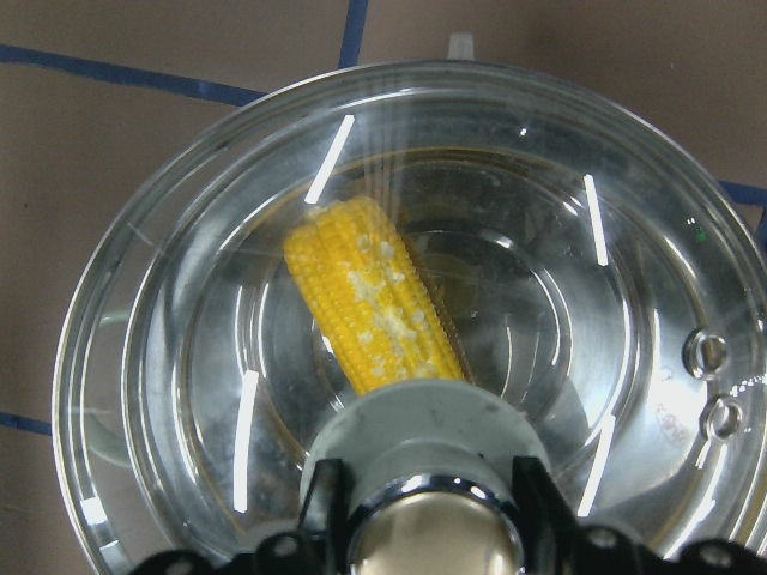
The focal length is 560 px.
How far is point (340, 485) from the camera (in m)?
0.143
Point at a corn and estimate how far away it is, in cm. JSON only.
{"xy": [352, 270], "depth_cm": 23.1}
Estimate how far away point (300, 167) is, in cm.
20.3
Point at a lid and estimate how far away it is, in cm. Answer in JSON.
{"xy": [222, 394], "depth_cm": 23.7}
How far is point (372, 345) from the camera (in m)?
0.237
